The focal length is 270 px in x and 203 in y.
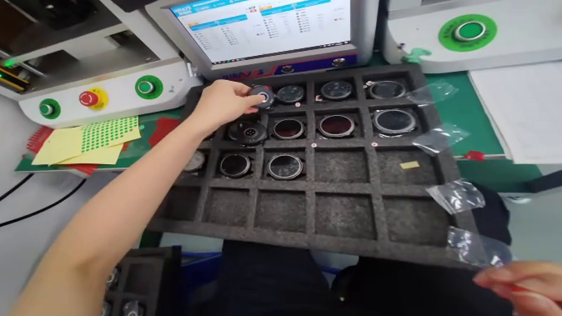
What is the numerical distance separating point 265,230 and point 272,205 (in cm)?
3.9

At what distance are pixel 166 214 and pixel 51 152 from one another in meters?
0.357

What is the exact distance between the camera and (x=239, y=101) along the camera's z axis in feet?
1.019

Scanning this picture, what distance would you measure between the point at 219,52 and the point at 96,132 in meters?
0.333

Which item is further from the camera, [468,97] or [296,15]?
[468,97]

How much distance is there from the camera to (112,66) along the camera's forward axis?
1.571 ft

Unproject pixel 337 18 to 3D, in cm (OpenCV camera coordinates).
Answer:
(7.2, -23.5, 32.4)

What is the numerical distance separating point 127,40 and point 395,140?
530mm

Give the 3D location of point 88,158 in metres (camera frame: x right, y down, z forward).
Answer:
(-0.367, 0.005, 0.465)

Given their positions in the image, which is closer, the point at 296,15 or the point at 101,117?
the point at 296,15

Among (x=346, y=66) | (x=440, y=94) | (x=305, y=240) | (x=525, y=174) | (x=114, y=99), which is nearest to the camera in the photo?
(x=305, y=240)

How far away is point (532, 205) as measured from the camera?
0.943 m

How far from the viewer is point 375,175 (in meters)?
0.322

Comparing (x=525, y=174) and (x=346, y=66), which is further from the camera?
(x=525, y=174)

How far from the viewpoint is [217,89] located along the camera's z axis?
0.304 metres

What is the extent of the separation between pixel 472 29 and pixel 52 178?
36.68 inches

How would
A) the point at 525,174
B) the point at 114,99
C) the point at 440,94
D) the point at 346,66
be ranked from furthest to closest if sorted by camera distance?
the point at 525,174 > the point at 114,99 > the point at 346,66 > the point at 440,94

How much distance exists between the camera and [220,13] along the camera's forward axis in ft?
0.996

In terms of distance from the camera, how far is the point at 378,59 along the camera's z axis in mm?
431

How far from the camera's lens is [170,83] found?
0.433 m

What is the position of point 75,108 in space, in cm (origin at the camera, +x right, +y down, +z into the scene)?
(-42.1, -13.2, 47.5)

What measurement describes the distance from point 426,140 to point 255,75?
0.915ft

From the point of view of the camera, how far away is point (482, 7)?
0.337 m
